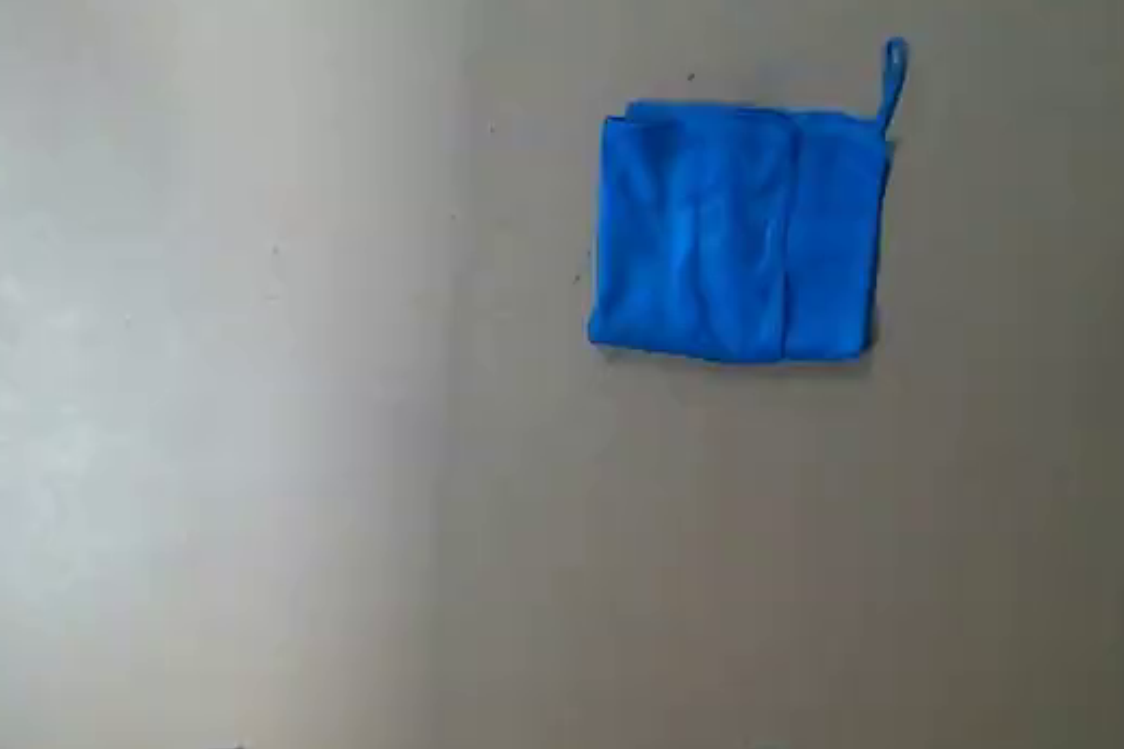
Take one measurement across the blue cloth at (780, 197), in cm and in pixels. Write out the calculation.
Real size ≈ 16.9 cm
Edges: (601, 185), (880, 205)
Size in pixels = √((880 - 601)² + (205 - 185)²) = 280 px
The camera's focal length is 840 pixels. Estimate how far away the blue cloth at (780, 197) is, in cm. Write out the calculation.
Depth = focal length × real size / size in pixels = 840 × 16.9 / 280 = 50.7 cm
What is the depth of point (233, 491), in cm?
56.6
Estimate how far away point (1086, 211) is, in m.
0.504
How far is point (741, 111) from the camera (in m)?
0.487
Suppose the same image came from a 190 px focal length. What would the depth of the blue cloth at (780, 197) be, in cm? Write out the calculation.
Depth = focal length × real size / size in pixels = 190 × 16.9 / 280 = 11.5 cm
